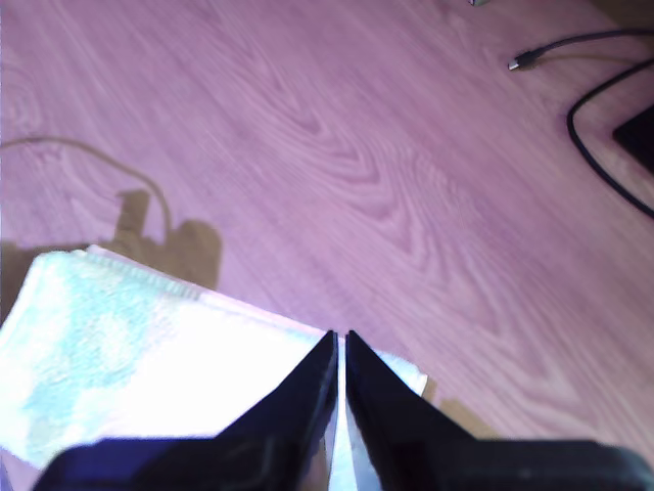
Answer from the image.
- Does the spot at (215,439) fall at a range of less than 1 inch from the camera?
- no
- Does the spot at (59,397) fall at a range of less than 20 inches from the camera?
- yes
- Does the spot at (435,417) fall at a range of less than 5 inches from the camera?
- yes
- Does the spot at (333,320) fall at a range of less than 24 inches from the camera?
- yes
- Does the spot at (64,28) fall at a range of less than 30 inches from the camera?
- yes
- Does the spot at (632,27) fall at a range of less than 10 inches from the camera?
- no
